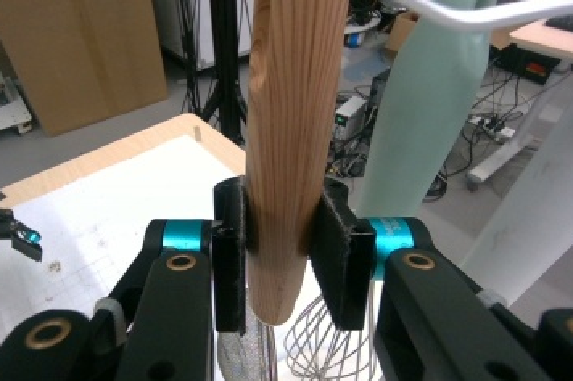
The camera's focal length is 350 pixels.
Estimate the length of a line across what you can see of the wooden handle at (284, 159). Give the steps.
Real size: about 1.9 cm
Endpoints: (247, 157), (324, 163)
Size in pixels = sqrt((324 - 247)^2 + (163 - 157)^2) = 77 px
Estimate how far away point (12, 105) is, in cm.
197.7
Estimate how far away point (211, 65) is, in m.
2.20
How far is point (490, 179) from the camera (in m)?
1.58
